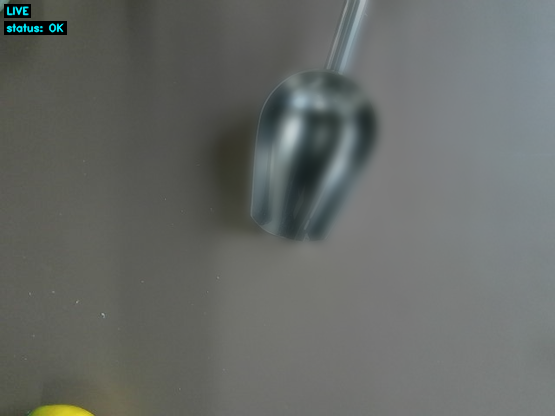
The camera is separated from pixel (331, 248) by 37 cm.
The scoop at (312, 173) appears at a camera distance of 35 cm.
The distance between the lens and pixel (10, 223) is 38 cm.
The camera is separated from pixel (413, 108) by 37 cm.
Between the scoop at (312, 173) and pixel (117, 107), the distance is 19 cm.
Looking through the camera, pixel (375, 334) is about 38 cm away.
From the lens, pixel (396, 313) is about 38 cm away.
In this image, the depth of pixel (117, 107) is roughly 37 cm.
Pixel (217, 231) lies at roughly 37 cm from the camera.
